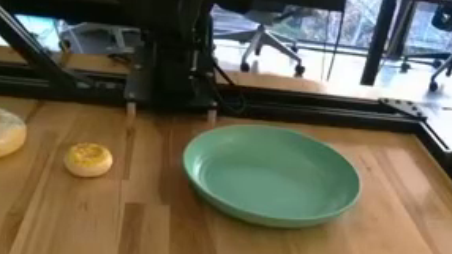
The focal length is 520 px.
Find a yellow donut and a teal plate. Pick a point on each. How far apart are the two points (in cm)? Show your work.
Yellow donut: pixel (87, 156), depth ≈ 54.9 cm
Teal plate: pixel (267, 174), depth ≈ 60.6 cm
Difference across the image ≈ 19.3 cm
Depth difference = 60.6 − 54.9 = 5.7 cm
Distance = √(difference across the image² + depth difference²) = √(19.3² + 5.7²) = 20.1 cm
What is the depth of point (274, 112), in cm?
73.3
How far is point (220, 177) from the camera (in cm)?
58.1
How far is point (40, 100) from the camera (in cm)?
67.5
